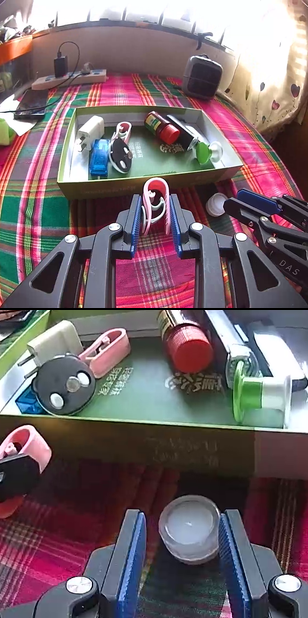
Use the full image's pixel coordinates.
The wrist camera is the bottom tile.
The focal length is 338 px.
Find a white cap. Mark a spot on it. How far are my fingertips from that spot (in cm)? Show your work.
Where the fingertips would meet: pixel (181, 528), depth ≈ 12.9 cm
White cap: pixel (189, 528), depth ≈ 13.7 cm
Forward = object depth − fingertip depth = 13.7 − 12.9 = 0.8 cm
Right of the fingertips ≈ 0.4 cm
Down from the fingertips ≈ 0.2 cm
Total distance = √(forward² + right² + down²) = √(0.8² + 0.4² + 0.2²) = 0.9 cm
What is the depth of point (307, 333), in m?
0.238
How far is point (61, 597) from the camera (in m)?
0.072
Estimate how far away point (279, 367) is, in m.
0.203
